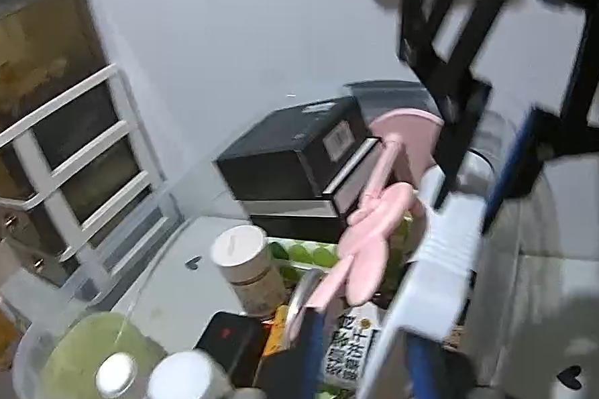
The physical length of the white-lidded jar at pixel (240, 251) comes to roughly 7.8 cm.
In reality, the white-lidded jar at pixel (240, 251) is 4.1 cm wide.
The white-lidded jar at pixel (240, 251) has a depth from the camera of 32.4 cm.
